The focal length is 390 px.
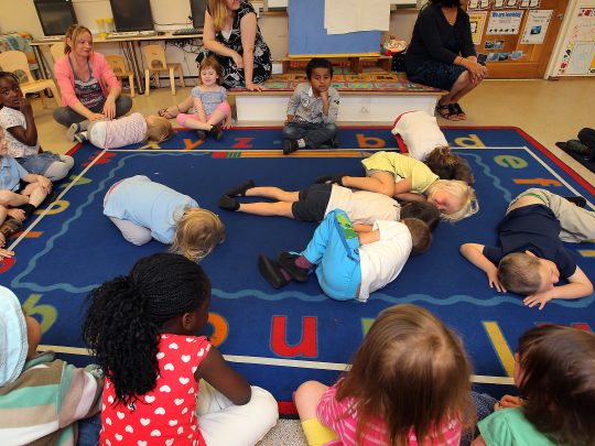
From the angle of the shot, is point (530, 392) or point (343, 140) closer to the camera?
point (530, 392)

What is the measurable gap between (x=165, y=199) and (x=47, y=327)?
2.53 feet

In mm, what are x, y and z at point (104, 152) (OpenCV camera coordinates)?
(-1588, -579, 3066)

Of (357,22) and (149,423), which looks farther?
(357,22)

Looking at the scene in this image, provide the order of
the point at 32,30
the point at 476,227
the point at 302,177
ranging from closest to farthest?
the point at 476,227 < the point at 302,177 < the point at 32,30

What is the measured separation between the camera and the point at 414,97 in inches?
139

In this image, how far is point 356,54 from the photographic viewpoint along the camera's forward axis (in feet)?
12.8

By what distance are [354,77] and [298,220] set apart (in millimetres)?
2170

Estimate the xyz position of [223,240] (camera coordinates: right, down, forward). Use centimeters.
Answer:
(-40, 9, 205)

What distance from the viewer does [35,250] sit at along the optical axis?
197cm

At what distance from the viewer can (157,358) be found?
2.87 ft

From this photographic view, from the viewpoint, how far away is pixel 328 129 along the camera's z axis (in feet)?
10.2

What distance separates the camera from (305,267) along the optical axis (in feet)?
5.87

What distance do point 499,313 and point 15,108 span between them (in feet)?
10.5

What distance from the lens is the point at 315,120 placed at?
317 centimetres

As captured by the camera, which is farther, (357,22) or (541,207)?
(357,22)

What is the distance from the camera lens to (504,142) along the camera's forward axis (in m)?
3.22

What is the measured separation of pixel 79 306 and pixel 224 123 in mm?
2278

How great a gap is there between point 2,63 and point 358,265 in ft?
14.6

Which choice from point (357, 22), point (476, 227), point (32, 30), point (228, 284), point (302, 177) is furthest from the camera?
point (32, 30)

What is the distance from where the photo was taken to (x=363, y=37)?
387cm

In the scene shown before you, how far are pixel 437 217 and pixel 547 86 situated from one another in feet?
12.2

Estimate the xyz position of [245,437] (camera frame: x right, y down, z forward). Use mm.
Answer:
(-155, 625, 1126)
